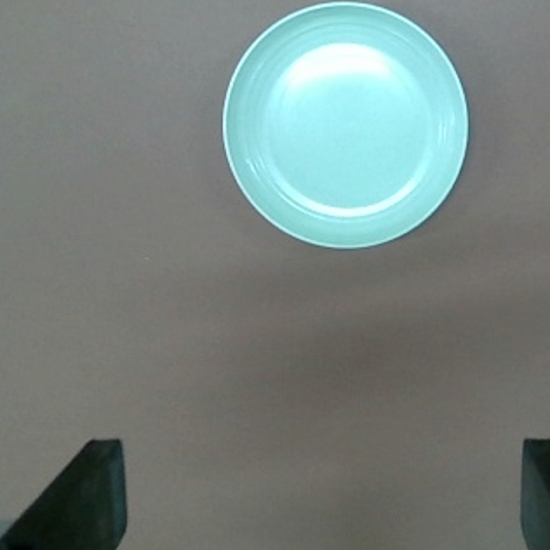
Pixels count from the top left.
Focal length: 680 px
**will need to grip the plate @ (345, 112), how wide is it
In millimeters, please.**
197 millimeters

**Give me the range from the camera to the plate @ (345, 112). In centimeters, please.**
56.2 centimeters

